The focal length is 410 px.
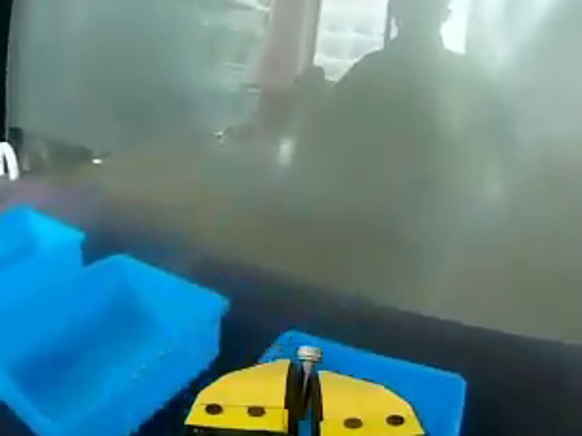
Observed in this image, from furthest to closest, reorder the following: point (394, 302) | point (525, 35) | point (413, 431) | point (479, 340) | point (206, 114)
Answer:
point (206, 114), point (394, 302), point (479, 340), point (525, 35), point (413, 431)

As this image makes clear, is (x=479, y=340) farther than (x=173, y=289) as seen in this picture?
Yes

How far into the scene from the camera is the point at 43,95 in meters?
0.598

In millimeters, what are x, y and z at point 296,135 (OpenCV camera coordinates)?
(6, -84, 409)

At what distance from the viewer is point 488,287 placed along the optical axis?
14.38 inches

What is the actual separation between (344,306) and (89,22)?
0.527 metres

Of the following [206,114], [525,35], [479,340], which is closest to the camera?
[525,35]

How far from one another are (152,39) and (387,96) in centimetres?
30.5

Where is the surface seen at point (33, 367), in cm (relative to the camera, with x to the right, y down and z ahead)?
(-18.5, 11.2, 23.6)

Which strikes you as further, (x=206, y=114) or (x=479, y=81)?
(x=206, y=114)

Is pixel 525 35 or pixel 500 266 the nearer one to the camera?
pixel 525 35

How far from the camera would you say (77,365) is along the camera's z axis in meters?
0.260

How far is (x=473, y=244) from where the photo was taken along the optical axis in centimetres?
36.1

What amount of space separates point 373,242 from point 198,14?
1.055 feet

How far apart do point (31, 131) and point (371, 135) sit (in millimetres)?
632

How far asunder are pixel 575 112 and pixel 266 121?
12.08 inches

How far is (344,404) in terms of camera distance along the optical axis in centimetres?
8.9

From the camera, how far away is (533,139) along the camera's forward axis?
30.8 centimetres

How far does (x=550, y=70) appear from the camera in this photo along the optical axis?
28.2 centimetres

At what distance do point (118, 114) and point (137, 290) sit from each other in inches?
11.97

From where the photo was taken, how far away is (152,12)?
1.460 ft

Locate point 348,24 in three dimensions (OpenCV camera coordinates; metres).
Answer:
(0.053, -0.183, 0.350)

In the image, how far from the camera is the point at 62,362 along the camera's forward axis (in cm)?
25.7
